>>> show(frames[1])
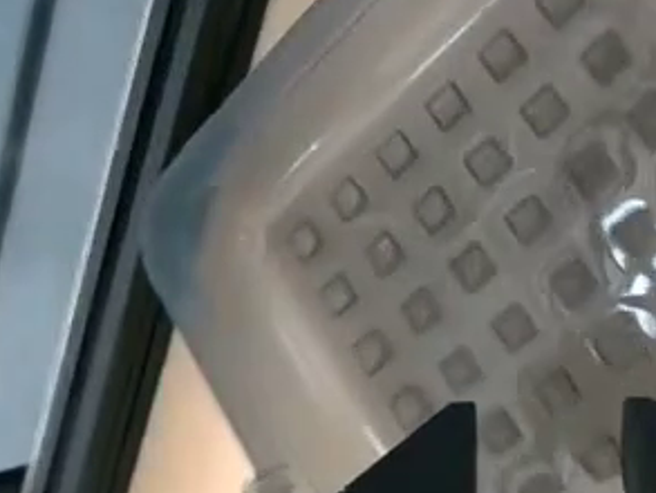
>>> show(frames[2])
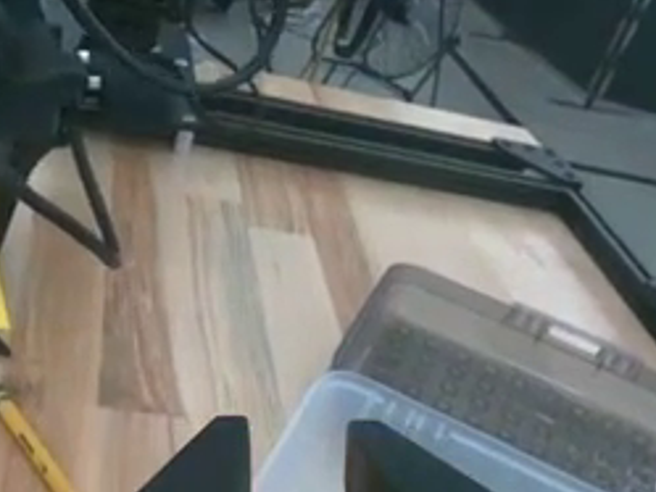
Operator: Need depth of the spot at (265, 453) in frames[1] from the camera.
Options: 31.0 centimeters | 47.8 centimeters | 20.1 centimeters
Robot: 20.1 centimeters
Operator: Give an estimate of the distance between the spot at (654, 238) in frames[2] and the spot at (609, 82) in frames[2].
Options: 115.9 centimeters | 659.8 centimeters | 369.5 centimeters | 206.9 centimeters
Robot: 115.9 centimeters
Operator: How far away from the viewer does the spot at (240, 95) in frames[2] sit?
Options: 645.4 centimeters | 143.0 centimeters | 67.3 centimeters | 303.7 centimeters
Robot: 67.3 centimeters
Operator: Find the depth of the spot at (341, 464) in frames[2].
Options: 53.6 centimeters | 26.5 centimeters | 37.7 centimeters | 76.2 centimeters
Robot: 37.7 centimeters
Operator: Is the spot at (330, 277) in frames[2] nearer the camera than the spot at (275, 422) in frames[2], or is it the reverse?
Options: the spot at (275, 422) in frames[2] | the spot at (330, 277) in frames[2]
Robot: the spot at (275, 422) in frames[2]
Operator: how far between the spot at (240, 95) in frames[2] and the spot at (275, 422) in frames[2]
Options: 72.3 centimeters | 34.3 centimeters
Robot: 34.3 centimeters
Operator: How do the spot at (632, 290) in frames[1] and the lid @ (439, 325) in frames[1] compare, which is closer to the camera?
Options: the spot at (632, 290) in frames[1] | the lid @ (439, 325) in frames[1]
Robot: the spot at (632, 290) in frames[1]
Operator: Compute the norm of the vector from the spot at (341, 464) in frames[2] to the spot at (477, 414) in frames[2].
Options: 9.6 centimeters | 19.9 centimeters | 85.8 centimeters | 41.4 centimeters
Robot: 9.6 centimeters
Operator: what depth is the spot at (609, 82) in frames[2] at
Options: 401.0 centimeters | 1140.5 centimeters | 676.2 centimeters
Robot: 401.0 centimeters
